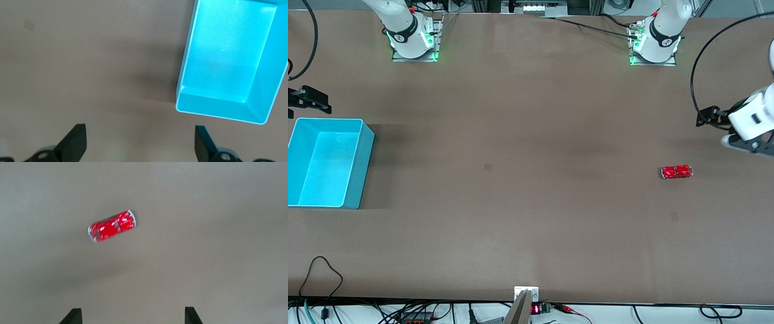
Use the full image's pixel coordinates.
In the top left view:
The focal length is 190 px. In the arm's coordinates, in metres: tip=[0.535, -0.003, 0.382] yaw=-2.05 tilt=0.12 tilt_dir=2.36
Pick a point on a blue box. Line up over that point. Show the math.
Blue box: pixel (283, 56)
Spot straight below the gripper: (154, 52)
Gap right in the picture ≈ 0.318 m
Gap up in the picture ≈ 0.003 m
Picture right, in the arm's axes = (cos(yaw), sin(yaw)) = (cos(-2.05), sin(-2.05)) = (-0.461, -0.887)
Picture up, in the arm's axes = (-sin(yaw), cos(yaw)) = (0.887, -0.461)
Move = gap right * picture right + gap up * picture up = 0.318 * (-0.461, -0.887) + 0.003 * (0.887, -0.461) = (-0.144, -0.283) m
Target = tip + move = (0.535, -0.003) + (-0.144, -0.283) = (0.391, -0.286) m
Distance to move = sqrt((-0.144)^2 + (-0.283)^2) = 0.318 m
Lined up before the move (within 0.02 m)? 0.318 >= 0.02, so no
